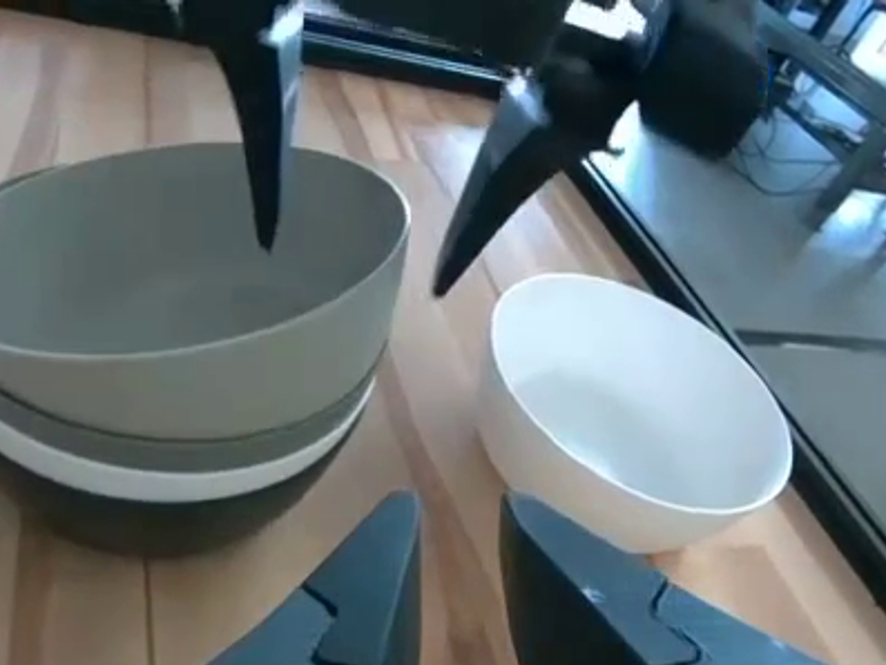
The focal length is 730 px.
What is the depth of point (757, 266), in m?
2.692
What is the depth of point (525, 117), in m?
0.224
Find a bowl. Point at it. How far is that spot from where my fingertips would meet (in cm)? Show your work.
Where the fingertips would meet: at (478, 525), depth ~ 10.9 cm
Bowl: at (630, 422), depth ~ 41.8 cm
Forward = object depth - fingertip depth = 41.8 - 10.9 = 30.9 cm
Right of the fingertips ~ 11.7 cm
Down from the fingertips ~ -0.6 cm
Straight-line distance = sqrt(forward**2 + right**2 + down**2) = sqrt(30.9**2 + 11.7**2 + (-0.6)**2) = 33.0 cm
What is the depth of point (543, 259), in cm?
52.9
